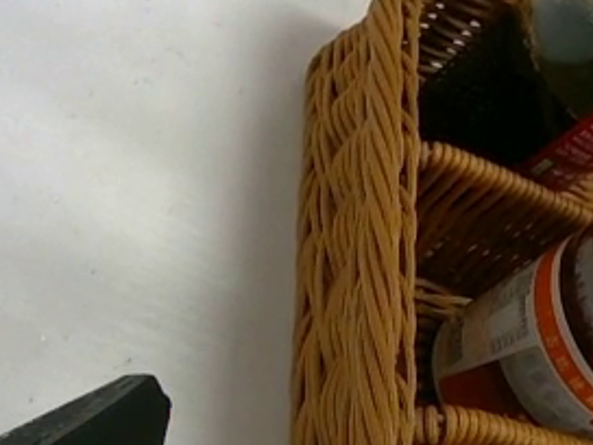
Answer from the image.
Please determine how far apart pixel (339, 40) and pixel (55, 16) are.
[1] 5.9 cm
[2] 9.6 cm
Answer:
[2] 9.6 cm
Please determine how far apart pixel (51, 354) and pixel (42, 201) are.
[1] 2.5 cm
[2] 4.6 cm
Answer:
[2] 4.6 cm
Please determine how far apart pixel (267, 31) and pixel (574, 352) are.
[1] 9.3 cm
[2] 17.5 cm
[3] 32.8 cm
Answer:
[2] 17.5 cm
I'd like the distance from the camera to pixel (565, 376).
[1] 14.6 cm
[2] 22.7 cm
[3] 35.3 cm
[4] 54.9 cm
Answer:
[2] 22.7 cm
